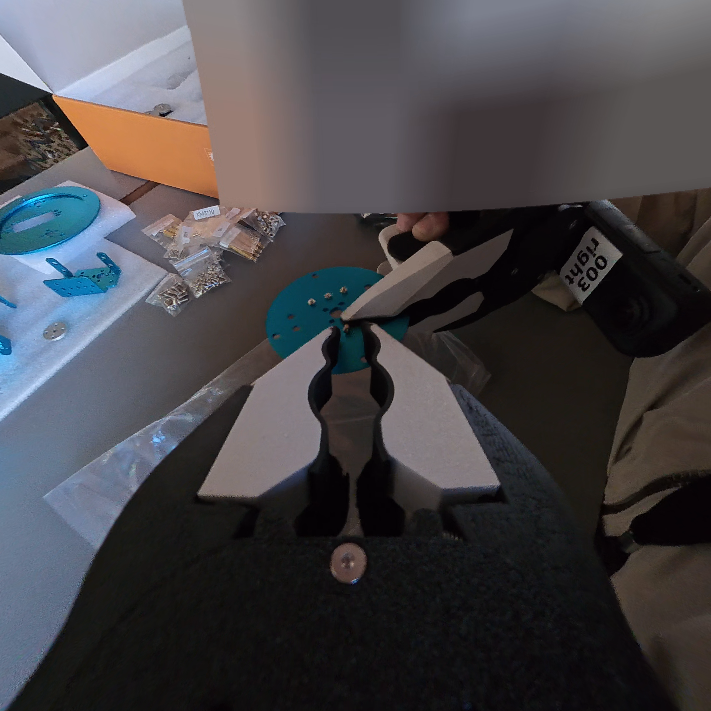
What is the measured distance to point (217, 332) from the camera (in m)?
0.29

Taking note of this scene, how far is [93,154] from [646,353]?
0.68m

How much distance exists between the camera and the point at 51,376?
0.27 meters

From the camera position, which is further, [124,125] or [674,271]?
[124,125]

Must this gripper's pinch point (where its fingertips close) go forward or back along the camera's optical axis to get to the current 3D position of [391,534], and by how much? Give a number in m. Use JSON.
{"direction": "forward", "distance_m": 0.051}

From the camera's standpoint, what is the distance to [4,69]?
0.35 meters

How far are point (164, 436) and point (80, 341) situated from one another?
5.75 inches

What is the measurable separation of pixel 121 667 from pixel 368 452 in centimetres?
19.8

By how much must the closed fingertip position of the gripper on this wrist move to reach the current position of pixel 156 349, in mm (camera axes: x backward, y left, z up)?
(-126, 186, -9)

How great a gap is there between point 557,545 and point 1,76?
1.35m

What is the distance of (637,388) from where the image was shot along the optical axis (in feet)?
0.78

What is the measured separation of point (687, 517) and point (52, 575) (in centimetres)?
38.7

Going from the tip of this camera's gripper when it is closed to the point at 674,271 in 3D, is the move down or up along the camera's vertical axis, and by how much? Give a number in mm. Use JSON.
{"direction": "up", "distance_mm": 27}

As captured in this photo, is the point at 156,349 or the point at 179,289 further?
the point at 179,289

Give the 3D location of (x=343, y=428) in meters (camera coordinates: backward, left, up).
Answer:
(-0.240, 0.010, -0.058)

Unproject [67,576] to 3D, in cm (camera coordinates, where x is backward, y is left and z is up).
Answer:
(-19.7, 19.1, -14.6)

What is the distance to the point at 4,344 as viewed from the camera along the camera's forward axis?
27.1 cm

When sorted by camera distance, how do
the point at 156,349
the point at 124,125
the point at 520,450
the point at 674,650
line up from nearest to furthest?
the point at 520,450 → the point at 674,650 → the point at 156,349 → the point at 124,125

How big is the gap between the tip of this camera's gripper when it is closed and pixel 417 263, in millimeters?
46

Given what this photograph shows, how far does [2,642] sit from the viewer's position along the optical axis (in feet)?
0.60

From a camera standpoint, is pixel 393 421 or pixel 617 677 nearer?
pixel 617 677

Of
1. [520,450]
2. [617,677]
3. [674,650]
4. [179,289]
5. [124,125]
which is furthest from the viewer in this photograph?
[124,125]

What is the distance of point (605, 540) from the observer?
197 mm

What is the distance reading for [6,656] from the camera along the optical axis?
0.588 feet

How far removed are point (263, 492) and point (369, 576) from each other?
0.091 feet

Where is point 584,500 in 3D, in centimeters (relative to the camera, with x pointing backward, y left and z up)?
(-21.0, -16.1, -10.2)

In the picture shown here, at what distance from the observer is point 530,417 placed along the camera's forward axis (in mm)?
239
